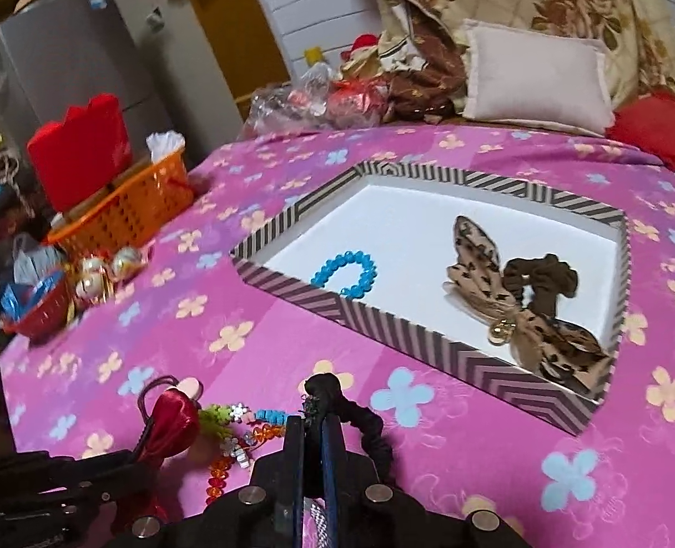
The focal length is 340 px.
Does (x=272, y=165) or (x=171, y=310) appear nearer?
(x=171, y=310)

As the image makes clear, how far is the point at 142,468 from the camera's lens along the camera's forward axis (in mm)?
151

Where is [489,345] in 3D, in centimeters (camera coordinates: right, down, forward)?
(10.2, 4.3, 21.0)

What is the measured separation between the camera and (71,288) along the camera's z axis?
417 millimetres

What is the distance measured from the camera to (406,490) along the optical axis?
0.149 m

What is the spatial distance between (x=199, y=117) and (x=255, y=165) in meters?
1.160

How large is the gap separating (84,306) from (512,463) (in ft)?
1.867

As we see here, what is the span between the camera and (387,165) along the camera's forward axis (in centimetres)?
41.5

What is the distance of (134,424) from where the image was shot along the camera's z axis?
0.226m

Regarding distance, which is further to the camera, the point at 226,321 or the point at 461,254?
the point at 226,321

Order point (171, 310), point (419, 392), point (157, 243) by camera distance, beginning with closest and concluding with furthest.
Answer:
point (419, 392) < point (171, 310) < point (157, 243)

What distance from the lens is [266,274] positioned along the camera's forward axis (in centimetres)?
28.8

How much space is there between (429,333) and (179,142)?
62.2 cm

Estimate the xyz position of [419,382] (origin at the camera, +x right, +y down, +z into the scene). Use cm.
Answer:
(5.3, 6.6, 20.3)

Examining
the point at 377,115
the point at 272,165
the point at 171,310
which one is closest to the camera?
the point at 171,310

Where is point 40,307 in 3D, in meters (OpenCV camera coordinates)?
(-0.443, 0.024, 0.371)

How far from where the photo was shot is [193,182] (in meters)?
0.710

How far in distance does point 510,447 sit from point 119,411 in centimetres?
30.8

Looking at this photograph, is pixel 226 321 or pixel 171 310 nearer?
pixel 226 321

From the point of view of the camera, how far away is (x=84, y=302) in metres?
0.425

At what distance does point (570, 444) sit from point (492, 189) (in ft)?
0.882

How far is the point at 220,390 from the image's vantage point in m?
0.236

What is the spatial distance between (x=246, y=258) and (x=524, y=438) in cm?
29.1
